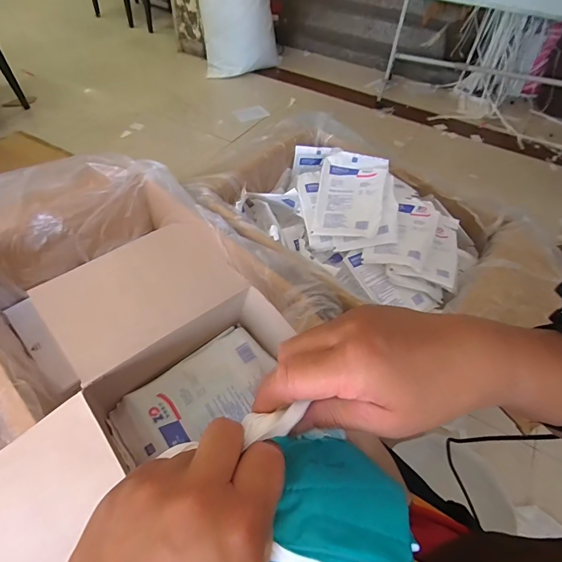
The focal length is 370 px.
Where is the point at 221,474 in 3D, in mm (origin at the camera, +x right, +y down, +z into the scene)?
(-27, 87, 166)

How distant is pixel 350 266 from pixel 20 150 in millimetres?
1735

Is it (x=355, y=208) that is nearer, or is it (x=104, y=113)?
(x=355, y=208)

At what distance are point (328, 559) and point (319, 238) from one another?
61.5 cm

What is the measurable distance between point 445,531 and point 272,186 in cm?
83.2

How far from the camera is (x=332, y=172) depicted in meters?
0.76

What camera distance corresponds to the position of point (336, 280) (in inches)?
26.96

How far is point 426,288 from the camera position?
69.4 cm

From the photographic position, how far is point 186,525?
142mm

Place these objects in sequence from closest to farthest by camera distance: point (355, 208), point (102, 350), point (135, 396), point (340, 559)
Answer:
point (340, 559) → point (102, 350) → point (135, 396) → point (355, 208)

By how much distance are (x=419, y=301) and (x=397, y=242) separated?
0.12 meters

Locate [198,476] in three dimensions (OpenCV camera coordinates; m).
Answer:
(-0.036, 0.084, 0.158)

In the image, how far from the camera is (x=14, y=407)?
0.49m

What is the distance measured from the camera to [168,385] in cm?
44.8

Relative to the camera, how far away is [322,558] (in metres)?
0.16

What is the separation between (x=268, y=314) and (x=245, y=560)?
281 millimetres

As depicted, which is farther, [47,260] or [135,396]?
[47,260]

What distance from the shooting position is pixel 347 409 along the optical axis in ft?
0.67

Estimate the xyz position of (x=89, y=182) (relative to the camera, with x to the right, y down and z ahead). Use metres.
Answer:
(-0.419, -0.216, 0.805)

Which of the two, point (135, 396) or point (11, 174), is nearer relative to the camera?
point (135, 396)

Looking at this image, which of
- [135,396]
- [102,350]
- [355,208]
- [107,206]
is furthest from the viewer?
[107,206]

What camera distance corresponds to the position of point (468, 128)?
2418 mm

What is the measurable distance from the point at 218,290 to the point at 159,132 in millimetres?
1972
